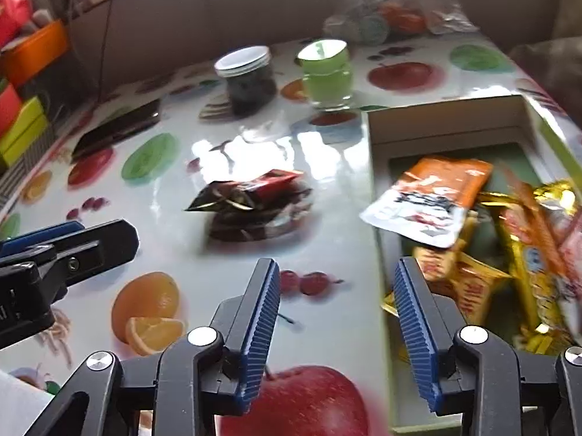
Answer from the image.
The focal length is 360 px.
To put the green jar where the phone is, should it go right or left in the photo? Left
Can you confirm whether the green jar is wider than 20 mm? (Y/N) Y
